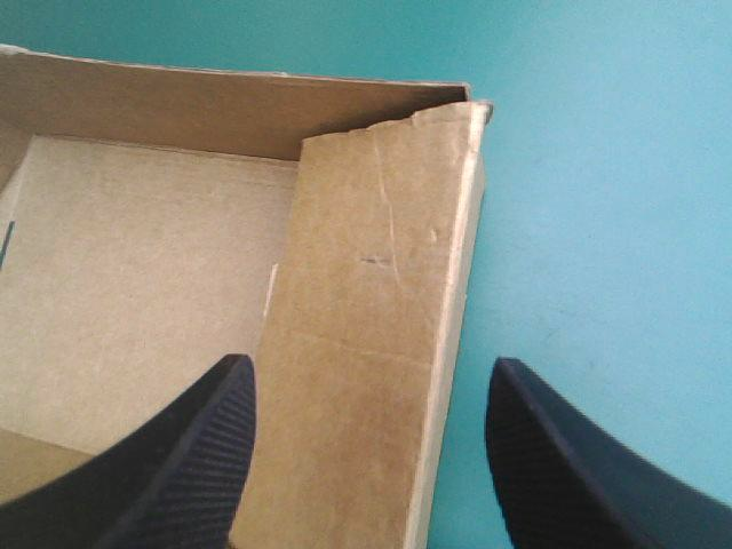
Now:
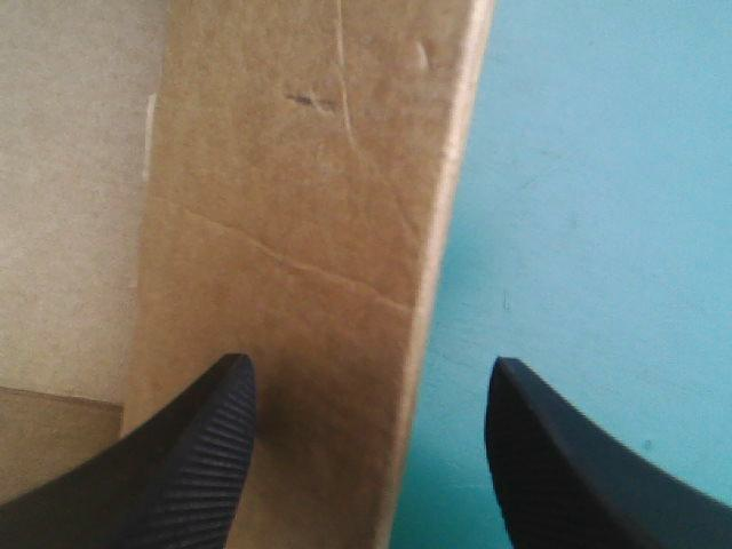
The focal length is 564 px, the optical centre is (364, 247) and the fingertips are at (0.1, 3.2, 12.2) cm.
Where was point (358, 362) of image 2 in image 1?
[400, 402]
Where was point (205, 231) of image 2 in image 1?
[304, 342]
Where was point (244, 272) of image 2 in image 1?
[329, 363]
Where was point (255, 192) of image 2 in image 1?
[339, 314]
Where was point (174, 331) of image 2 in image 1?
[277, 411]
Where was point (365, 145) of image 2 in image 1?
[405, 281]
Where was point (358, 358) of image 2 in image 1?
[401, 399]
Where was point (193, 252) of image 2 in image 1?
[295, 356]
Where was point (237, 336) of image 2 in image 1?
[322, 404]
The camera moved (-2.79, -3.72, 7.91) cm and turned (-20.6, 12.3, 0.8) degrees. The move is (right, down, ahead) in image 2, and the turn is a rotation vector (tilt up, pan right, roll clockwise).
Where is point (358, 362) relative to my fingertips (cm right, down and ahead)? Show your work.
Match in image 1: (400, 402)
Lens distortion: small
Corrected for the turn = (400, 402) rotated by (20.6, -12.3, -0.8) degrees = (278, 195)
Shift in y = 195 - 362 = -167 px
Pixels from centre = 195 - 247 = -52 px
Depth = (focal length * move down - pixels from centre * move ahead) / shift = (564 * (-3.72) - (-52) * 7.91) / (-167) = (-2098.08 - (-411.32)) / (-167) = -1686.76 / (-167) = 10.1 cm
Right of the camera = (x - centre x) * depth / focal length = (358 - 364) * 10.1 / 564 = -0.1 cm
Down from the camera = (y - centre y) * depth / focal length = (362 - 247) * 10.1 / 564 = 2.1 cm
Offset = (right, down, depth) - fingertips = (-0.1, 2.1, 10.1) - (0.1, 3.2, 12.2) = (-0.2, -1.1, -2.1) cm
Between the fingers? no
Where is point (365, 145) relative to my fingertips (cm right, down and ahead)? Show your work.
Match in image 1: (405, 281)
Lens distortion: small
Corrected for the turn = (405, 281) rotated by (20.6, -12.3, -0.8) degrees = (280, 72)
Shift in x = 280 - 365 = -85 px
Pixels from centre = 280 - 364 = -84 px
Depth = (focal length * move right - pixels from centre * move ahead) / shift = (564 * (-2.79) - (-84) * 7.91) / (-85) = (-1573.56 - (-664.44)) / (-85) = -909.12 / (-85) = 10.7 cm
Right of the camera = (x - centre x) * depth / focal length = (365 - 364) * 10.7 / 564 = 0.0 cm
Down from the camera = (y - centre y) * depth / focal length = (145 - 247) * 10.7 / 564 = -1.9 cm
Offset = (right, down, depth) - fingertips = (0.0, -1.9, 10.7) - (0.1, 3.2, 12.2) = (-0.1, -5.1, -1.5) cm
Between the fingers? no
